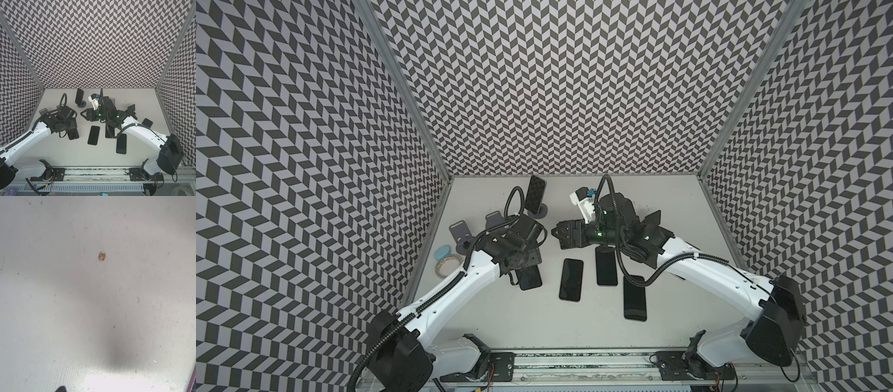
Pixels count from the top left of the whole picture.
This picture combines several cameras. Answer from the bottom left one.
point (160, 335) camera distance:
0.23 metres
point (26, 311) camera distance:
0.24 metres
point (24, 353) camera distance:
0.24 metres
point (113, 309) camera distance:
0.23 metres
